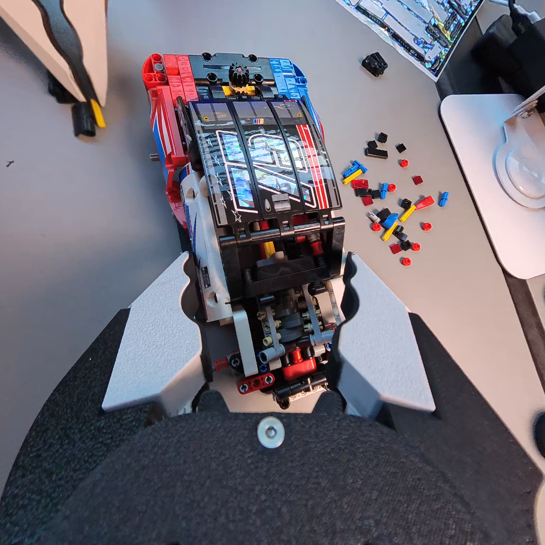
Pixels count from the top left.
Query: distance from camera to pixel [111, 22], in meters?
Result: 0.197 meters
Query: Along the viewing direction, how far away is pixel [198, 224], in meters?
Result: 0.134 meters
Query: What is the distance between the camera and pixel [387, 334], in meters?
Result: 0.078 meters
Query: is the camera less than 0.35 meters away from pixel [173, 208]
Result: Yes
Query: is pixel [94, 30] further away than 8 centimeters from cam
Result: Yes
